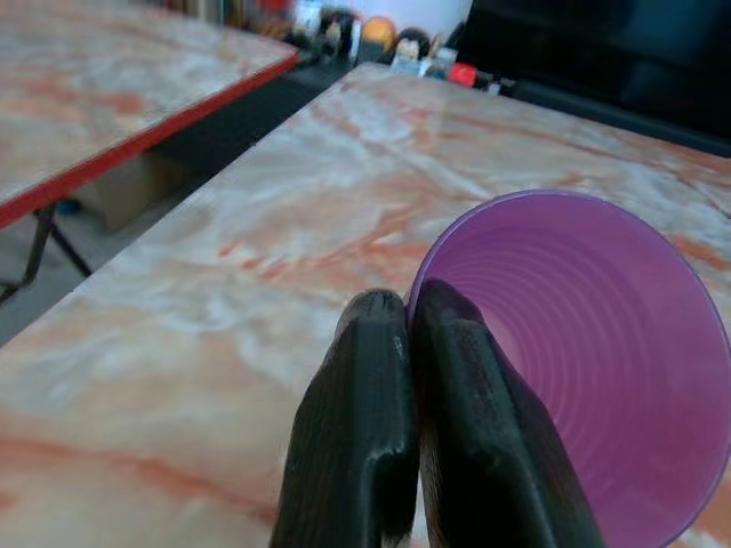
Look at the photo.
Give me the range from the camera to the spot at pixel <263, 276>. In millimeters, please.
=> About 318 millimeters
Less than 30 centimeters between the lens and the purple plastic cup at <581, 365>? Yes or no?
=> Yes
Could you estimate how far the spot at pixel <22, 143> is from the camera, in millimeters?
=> About 400 millimeters
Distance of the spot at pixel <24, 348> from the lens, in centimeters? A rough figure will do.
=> About 25 centimeters
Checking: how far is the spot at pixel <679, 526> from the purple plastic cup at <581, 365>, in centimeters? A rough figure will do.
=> About 5 centimeters
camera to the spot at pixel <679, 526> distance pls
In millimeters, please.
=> About 90 millimeters
